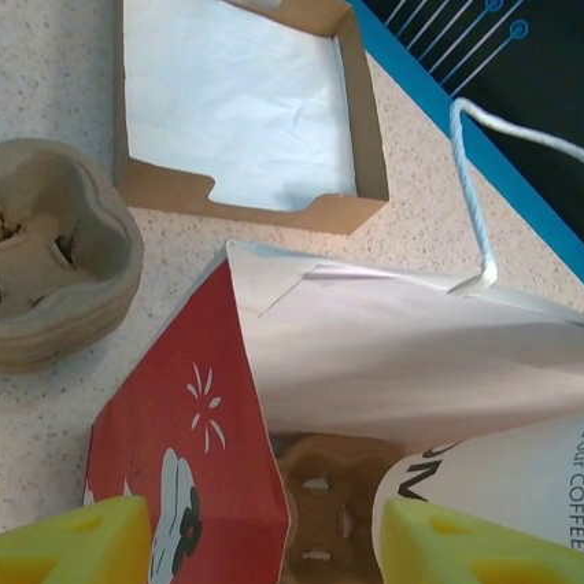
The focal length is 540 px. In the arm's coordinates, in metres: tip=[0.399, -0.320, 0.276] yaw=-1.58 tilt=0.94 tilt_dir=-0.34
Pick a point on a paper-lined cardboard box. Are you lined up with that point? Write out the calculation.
Paper-lined cardboard box: at (230, 96)
Where the gripper would land, going straight down: (253, 525)
Gap right in the image ≈ 0.066 m (measured in the arm's xy plane; from this camera angle, the point appears left of the landing spot)
Gap up in the image ≈ 0.341 m
Image right, in the arm's axes = (cos(yaw), sin(yaw)) = (cos(-1.58), sin(-1.58)) = (-0.009, -1.000)
Image up, in the arm's axes = (-sin(yaw), cos(yaw)) = (1.000, -0.009)
Move = gap right · image right + gap up · image up = 0.066 · (-0.009, -1.000) + 0.341 · (1.000, -0.009) = (0.340, -0.069) m
New position = tip + move = (0.399, -0.320) + (0.340, -0.069) = (0.739, -0.389) m
Length of the move = √(0.340² + (-0.069)²) = 0.347 m
Lined up (within 0.02 m)? 0.347 ≥ 0.02, so no
